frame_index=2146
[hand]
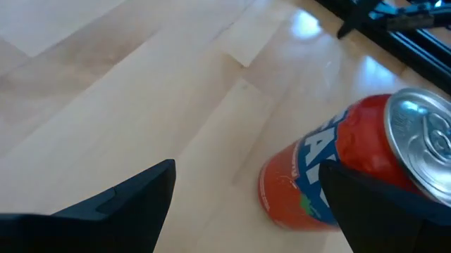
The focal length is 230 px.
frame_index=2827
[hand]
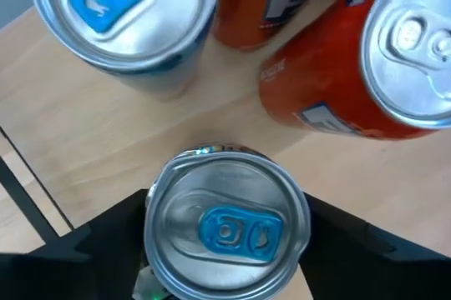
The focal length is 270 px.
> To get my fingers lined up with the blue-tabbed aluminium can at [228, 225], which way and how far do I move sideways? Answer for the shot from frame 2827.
right by 0.002m
